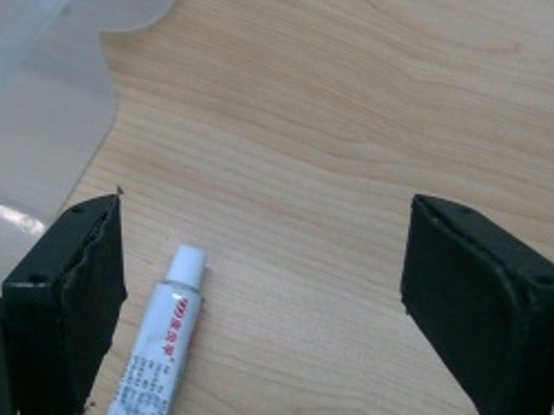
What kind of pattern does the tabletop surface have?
Light wood grain
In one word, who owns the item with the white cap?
Unknown
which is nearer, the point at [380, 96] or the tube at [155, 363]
tube at [155, 363]
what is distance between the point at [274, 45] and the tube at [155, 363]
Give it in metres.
0.173
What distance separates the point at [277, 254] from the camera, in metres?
0.214
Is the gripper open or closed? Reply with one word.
Open
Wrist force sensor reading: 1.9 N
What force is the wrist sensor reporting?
1.9 N
